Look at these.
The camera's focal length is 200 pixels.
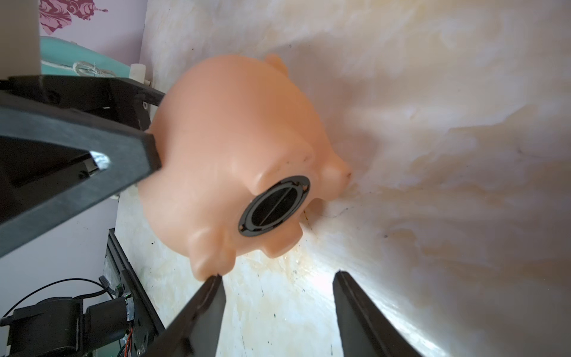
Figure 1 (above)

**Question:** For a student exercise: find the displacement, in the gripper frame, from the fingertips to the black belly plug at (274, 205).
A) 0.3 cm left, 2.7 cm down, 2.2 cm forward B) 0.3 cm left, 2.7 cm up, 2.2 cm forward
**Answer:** B)

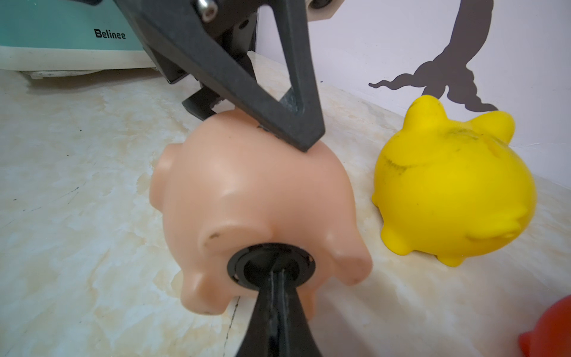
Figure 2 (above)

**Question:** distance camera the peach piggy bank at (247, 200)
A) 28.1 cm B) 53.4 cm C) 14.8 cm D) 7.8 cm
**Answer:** D)

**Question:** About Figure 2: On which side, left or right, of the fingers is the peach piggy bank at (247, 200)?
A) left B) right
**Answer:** A)

